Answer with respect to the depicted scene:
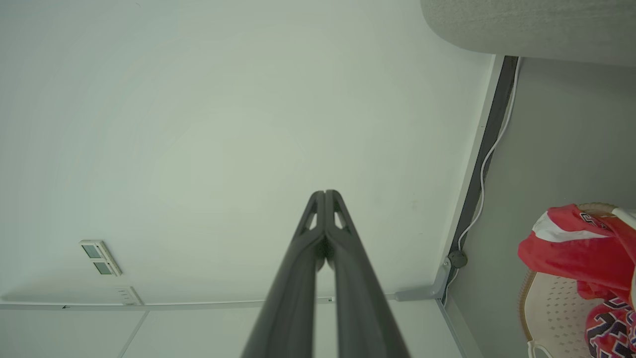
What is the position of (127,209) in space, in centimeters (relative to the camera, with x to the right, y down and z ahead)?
(-55.1, 9.1, 70.1)

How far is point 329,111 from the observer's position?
0.60 meters

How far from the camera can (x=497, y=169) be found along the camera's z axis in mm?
627

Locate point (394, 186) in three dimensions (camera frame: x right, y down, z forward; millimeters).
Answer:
(221, 24, 703)

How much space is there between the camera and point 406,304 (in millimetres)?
861

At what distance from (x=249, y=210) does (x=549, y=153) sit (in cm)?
72.2

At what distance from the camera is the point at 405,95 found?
58.3 cm

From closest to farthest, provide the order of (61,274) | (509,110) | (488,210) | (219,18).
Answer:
(219,18), (509,110), (488,210), (61,274)

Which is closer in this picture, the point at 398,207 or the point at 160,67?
the point at 160,67

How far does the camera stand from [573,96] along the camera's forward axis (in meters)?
0.42

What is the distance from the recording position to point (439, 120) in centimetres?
61.3

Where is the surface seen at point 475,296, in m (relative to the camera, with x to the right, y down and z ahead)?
(0.485, 0.365, 0.742)

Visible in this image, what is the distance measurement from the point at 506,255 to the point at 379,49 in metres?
0.59

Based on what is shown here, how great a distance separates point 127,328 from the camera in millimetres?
818

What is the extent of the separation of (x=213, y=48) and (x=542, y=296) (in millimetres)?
772

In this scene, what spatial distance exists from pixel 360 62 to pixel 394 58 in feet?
0.25

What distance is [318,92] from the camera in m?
0.57

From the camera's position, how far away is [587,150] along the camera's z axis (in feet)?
1.32

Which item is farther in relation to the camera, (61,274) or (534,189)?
(61,274)

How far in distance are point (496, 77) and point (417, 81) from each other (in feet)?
0.59

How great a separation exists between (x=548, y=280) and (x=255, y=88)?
660 millimetres

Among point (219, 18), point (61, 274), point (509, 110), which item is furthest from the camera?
point (61, 274)

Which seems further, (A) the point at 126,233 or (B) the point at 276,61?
(A) the point at 126,233
